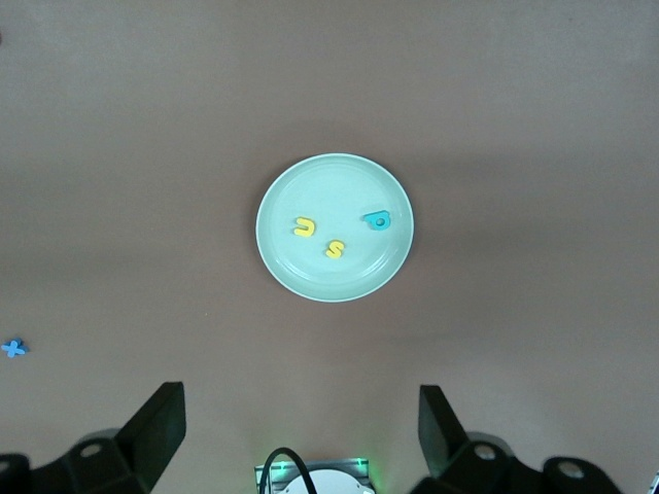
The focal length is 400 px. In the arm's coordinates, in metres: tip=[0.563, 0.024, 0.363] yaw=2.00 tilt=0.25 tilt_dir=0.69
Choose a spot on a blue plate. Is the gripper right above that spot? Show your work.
Blue plate: at (335, 220)
Spot straight below the gripper: (301, 195)
Gap right in the picture: about 0.042 m
Gap up in the picture: about -0.033 m
Picture right, in the arm's axes = (cos(yaw), sin(yaw)) = (cos(2.00), sin(2.00)) = (-0.416, 0.909)
Picture up, in the arm's axes = (-sin(yaw), cos(yaw)) = (-0.909, -0.416)
Move = gap right * picture right + gap up * picture up = 0.042 * (-0.416, 0.909) + (-0.033) * (-0.909, -0.416) = (0.013, 0.052) m
New position = tip + move = (0.563, 0.024) + (0.013, 0.052) = (0.576, 0.076) m
Length of the move = sqrt(0.013^2 + 0.052^2) = 0.054 m
Lined up (within 0.02 m)? 0.054 >= 0.02, so no
